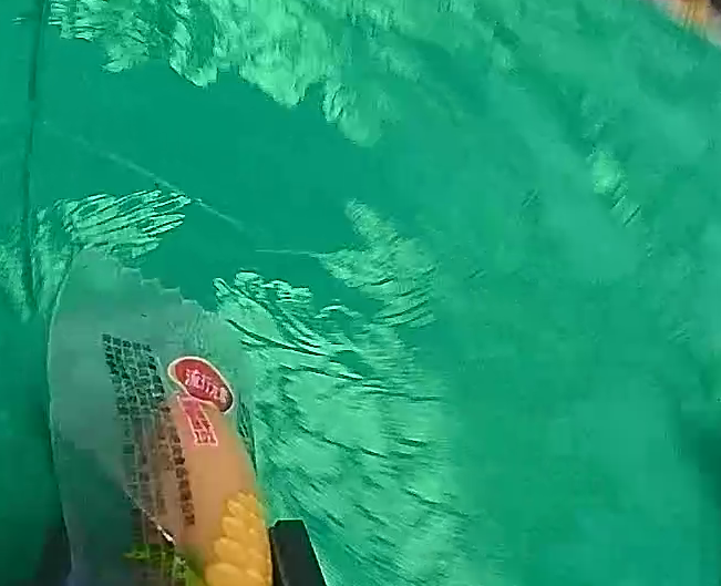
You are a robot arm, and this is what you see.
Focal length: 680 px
| distance to the point at (285,277) minus distance to the corn sausage at (202,558) (cm) | 8.4 |
| nearer item, the point at (298,309) vs the point at (402,133) | point at (298,309) |
| distance from camera to the point at (193,92) (cm) | 21.4 |
| true distance the point at (356,423) to the corn sausage at (202,558) (cm) | 7.0 |
| viewer distance to the point at (356,423) (cm) | 16.0 |
| the point at (298,309) ↔ the point at (498,34) distance (cm) | 24.2 |
| range to the point at (201,232) (cm) | 17.7 |
